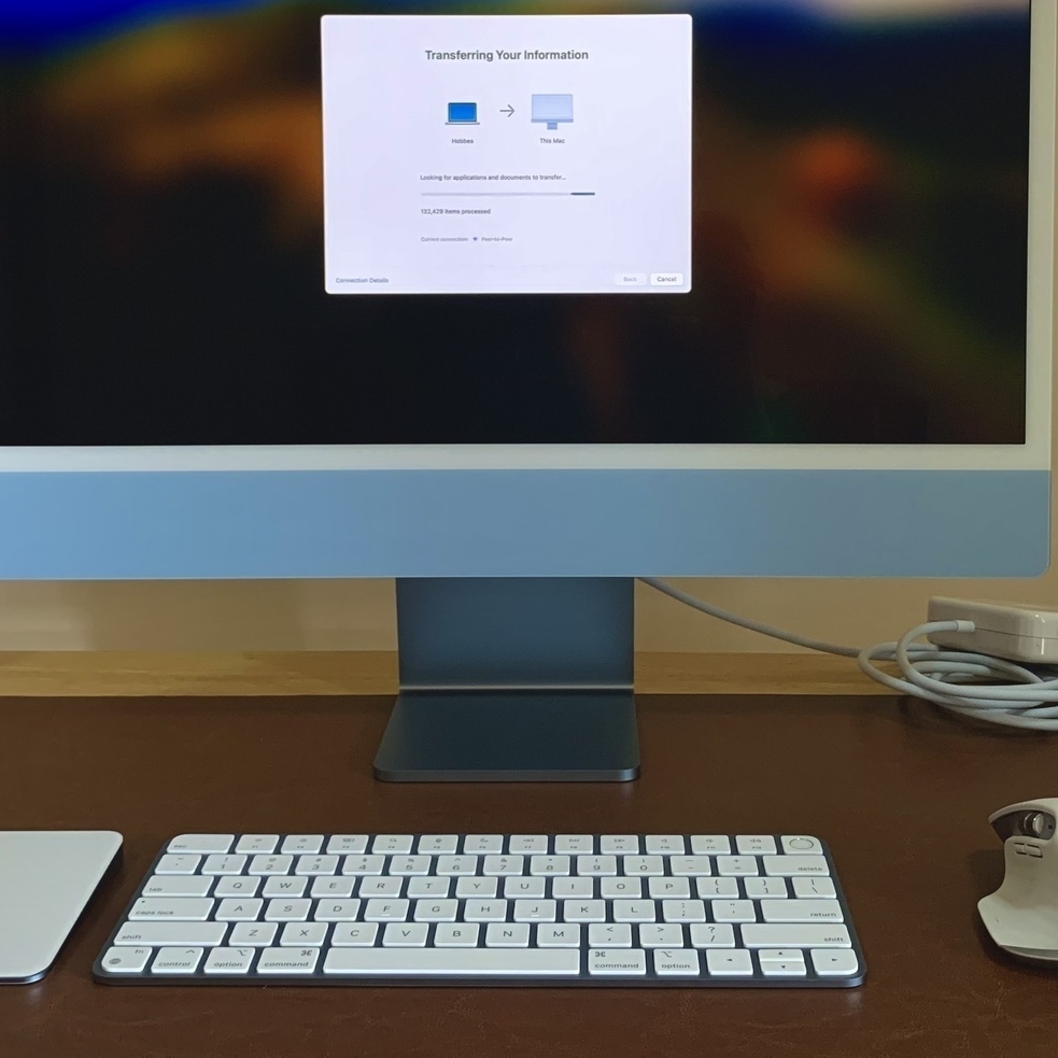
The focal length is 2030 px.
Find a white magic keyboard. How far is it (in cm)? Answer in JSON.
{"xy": [491, 915], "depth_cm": 76.3}
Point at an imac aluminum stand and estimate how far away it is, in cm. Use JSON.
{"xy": [513, 682], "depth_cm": 99.8}
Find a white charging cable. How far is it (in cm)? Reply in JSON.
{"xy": [996, 675], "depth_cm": 102.9}
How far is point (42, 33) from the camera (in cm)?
92.6
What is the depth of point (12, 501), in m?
0.935
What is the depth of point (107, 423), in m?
0.938
